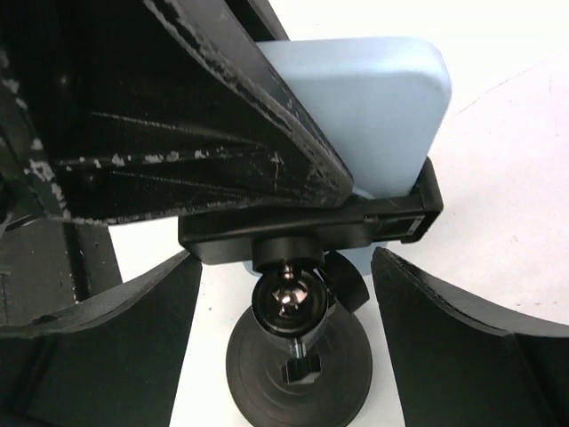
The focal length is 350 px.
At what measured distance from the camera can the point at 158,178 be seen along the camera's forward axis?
0.311 ft

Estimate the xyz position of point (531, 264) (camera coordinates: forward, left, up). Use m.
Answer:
(0.295, -0.209, -0.042)

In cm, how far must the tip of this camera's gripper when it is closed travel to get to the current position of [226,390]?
17.9

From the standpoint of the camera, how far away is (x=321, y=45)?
0.275 ft

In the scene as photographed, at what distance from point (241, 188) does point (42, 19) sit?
0.057m

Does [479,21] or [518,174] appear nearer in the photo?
[518,174]

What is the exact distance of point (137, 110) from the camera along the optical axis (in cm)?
7.8

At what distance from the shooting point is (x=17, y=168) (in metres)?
0.073

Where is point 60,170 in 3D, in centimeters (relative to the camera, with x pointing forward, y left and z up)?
(7.6, 5.0, 1.0)

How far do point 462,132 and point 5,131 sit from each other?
1.244 feet

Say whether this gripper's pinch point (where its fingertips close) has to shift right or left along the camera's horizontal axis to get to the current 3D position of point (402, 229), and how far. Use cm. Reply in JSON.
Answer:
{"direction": "right", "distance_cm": 4.6}

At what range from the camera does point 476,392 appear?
0.068m

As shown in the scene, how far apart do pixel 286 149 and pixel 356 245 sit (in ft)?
0.222

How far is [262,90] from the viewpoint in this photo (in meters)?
0.074

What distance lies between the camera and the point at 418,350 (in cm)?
9.7

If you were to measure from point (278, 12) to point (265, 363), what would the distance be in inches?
16.61

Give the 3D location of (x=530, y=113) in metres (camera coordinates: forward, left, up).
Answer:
(0.359, -0.253, 0.107)

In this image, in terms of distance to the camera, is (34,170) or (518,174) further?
(518,174)

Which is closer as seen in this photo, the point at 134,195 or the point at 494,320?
the point at 494,320

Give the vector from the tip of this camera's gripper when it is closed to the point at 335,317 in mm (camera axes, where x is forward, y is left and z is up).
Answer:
(135, -40, -66)

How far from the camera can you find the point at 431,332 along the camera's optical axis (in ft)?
0.288

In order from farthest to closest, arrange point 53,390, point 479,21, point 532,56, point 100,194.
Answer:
point 479,21 → point 532,56 → point 100,194 → point 53,390

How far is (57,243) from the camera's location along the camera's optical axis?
33.2 centimetres

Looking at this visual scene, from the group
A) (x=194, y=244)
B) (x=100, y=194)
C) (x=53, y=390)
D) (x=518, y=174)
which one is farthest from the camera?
(x=518, y=174)

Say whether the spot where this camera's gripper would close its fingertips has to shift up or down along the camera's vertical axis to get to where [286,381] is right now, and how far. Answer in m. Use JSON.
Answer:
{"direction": "down", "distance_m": 0.042}

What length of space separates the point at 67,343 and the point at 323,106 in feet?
0.248

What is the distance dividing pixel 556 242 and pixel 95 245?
42.5cm
